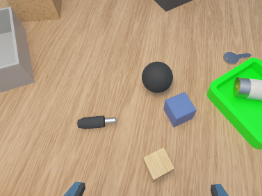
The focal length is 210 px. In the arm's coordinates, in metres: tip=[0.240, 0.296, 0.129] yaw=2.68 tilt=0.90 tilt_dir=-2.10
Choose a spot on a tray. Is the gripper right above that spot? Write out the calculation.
Tray: at (258, 109)
Going straight down, the gripper lands at: (146, 195)
Error right in the picture: about 0.139 m
Error up in the picture: about 0.099 m
Picture right, in the arm's axes = (cos(yaw), sin(yaw)) = (cos(2.68), sin(2.68)) = (-0.895, 0.445)
Picture up, in the arm's axes = (-sin(yaw), cos(yaw)) = (-0.445, -0.895)
Move = error right * picture right + error up * picture up = 0.139 * (-0.895, 0.445) + 0.099 * (-0.445, -0.895) = (-0.168, -0.027) m
Target = tip + move = (0.240, 0.296) + (-0.168, -0.027) = (0.072, 0.269) m
Length of the move = sqrt((-0.168)^2 + (-0.027)^2) = 0.170 m
Lined up (within 0.02 m)? 0.170 >= 0.02, so no
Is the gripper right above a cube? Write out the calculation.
Cube: at (158, 165)
Going straight down, the gripper lands at: (146, 195)
Error right in the picture: about 0.010 m
Error up in the picture: about 0.025 m
Picture right, in the arm's axes = (cos(yaw), sin(yaw)) = (cos(2.68), sin(2.68)) = (-0.895, 0.445)
Picture up, in the arm's axes = (-sin(yaw), cos(yaw)) = (-0.445, -0.895)
Move = error right * picture right + error up * picture up = 0.010 * (-0.895, 0.445) + 0.025 * (-0.445, -0.895) = (-0.020, -0.018) m
Target = tip + move = (0.240, 0.296) + (-0.020, -0.018) = (0.220, 0.278) m
Length of the move = sqrt((-0.020)^2 + (-0.018)^2) = 0.027 m
Lined up (within 0.02 m)? 0.027 >= 0.02, so no
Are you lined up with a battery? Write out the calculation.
Battery: at (256, 89)
Going straight down, the gripper lands at: (146, 195)
Error right in the picture: about 0.130 m
Error up in the picture: about 0.115 m
Picture right, in the arm's axes = (cos(yaw), sin(yaw)) = (cos(2.68), sin(2.68)) = (-0.895, 0.445)
Picture up, in the arm's axes = (-sin(yaw), cos(yaw)) = (-0.445, -0.895)
Move = error right * picture right + error up * picture up = 0.130 * (-0.895, 0.445) + 0.115 * (-0.445, -0.895) = (-0.168, -0.045) m
Target = tip + move = (0.240, 0.296) + (-0.168, -0.045) = (0.072, 0.251) m
Length of the move = sqrt((-0.168)^2 + (-0.045)^2) = 0.174 m
Lined up (within 0.02 m)? 0.174 >= 0.02, so no
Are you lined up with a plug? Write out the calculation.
Plug: at (95, 121)
Going straight down, the gripper lands at: (146, 195)
Error right in the picture: about -0.061 m
Error up in the picture: about 0.071 m
Picture right, in the arm's axes = (cos(yaw), sin(yaw)) = (cos(2.68), sin(2.68)) = (-0.895, 0.445)
Picture up, in the arm's axes = (-sin(yaw), cos(yaw)) = (-0.445, -0.895)
Move = error right * picture right + error up * picture up = -0.061 * (-0.895, 0.445) + 0.071 * (-0.445, -0.895) = (0.023, -0.091) m
Target = tip + move = (0.240, 0.296) + (0.023, -0.091) = (0.263, 0.205) m
Length of the move = sqrt(0.023^2 + (-0.091)^2) = 0.094 m
Lined up (within 0.02 m)? 0.094 >= 0.02, so no
